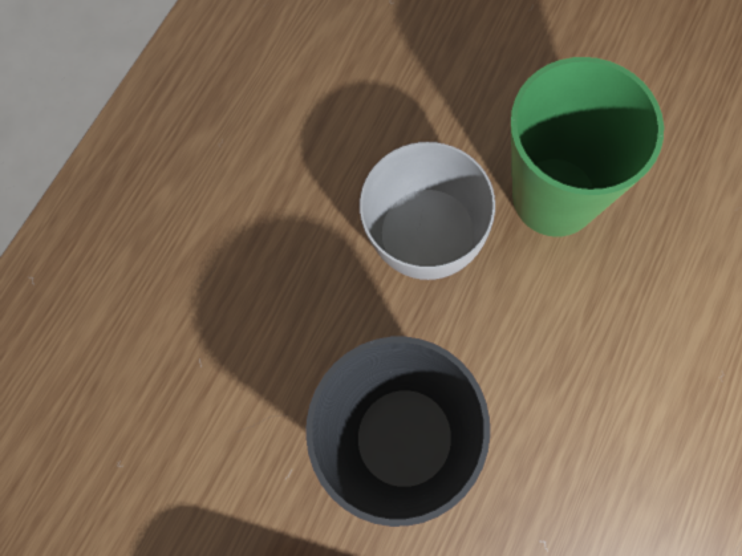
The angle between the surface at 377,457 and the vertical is 90°.
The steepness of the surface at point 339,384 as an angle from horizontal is 82°.
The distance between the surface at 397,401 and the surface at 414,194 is 13 centimetres.
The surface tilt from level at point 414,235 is 0°.
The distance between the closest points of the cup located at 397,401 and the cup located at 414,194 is 5 centimetres.
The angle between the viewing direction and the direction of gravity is 15°.
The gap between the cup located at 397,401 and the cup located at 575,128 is 10 centimetres.
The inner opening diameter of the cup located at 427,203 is 7 centimetres.
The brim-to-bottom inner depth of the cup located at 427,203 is 5 centimetres.
